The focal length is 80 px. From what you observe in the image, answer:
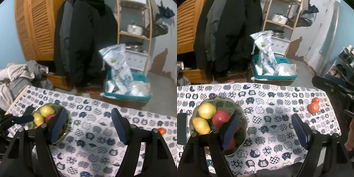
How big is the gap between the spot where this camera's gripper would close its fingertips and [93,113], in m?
0.281

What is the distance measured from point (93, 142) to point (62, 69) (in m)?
0.616

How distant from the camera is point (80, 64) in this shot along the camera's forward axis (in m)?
0.598

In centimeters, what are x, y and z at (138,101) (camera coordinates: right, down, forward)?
(34.0, 8.7, 50.2)

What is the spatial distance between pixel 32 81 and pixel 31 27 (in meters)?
0.625

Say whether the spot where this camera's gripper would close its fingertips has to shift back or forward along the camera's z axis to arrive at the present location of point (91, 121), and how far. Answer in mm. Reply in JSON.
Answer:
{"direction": "forward", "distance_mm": 234}

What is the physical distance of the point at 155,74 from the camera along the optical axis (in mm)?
1249

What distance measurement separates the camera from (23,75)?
542 mm

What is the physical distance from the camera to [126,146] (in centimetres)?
27.7

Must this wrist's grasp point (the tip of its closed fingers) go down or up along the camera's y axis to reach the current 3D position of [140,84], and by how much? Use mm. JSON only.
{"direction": "up", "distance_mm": 61}

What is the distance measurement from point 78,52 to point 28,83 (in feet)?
1.698

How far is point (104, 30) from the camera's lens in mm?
494

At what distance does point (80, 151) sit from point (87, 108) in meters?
0.213

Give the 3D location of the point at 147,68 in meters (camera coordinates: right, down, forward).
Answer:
(0.804, -0.273, 0.903)

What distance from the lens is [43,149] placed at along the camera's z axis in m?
0.045

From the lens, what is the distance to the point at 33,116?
17.3 centimetres

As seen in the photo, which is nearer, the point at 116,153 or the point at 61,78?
the point at 116,153

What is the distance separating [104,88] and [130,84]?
195mm

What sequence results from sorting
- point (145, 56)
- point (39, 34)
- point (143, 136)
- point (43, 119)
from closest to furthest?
point (143, 136) → point (43, 119) → point (145, 56) → point (39, 34)

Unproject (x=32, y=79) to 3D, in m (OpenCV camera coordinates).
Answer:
(-0.528, -0.087, 0.661)

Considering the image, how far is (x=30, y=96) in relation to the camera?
529 millimetres

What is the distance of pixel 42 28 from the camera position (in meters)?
0.564

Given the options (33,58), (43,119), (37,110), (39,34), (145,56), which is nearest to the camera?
(43,119)

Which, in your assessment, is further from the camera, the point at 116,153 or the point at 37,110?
the point at 37,110

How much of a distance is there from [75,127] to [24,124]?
32.9cm

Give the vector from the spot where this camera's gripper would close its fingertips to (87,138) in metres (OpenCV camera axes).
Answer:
(-0.005, 0.174, 0.181)

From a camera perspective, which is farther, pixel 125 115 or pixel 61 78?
pixel 61 78
